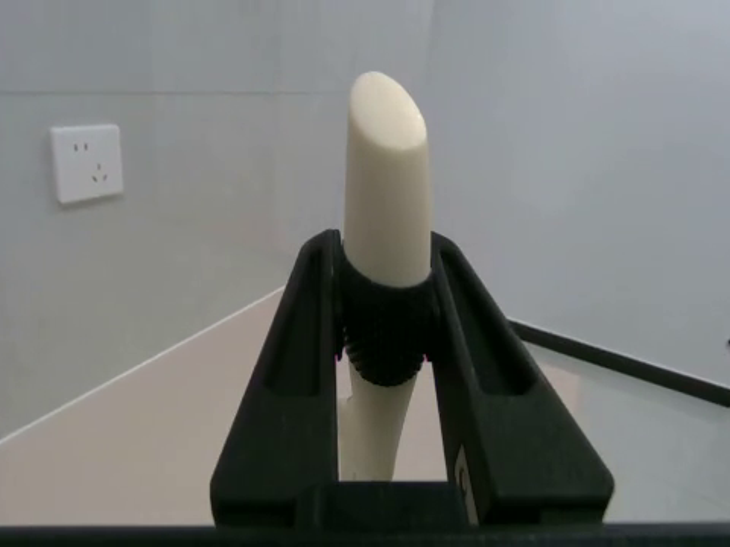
Give me the direct distance from pixel (175, 365) to pixel (155, 180). Answer in cm. A rough figure will do. Say it as you would aloud.
Twenty-nine centimetres.

How far does the camera sit from pixel (81, 164), in cm? A rough figure will do. Say it as you would aloud.
Sixty centimetres.

Is it the case that pixel (29, 409) is closer to the camera than pixel (155, 180)? True or false?
True.

In this image, which is closer: pixel (75, 348) or pixel (228, 37)?
Pixel (75, 348).

which is deeper pixel (175, 365) or pixel (385, 338)
Pixel (175, 365).

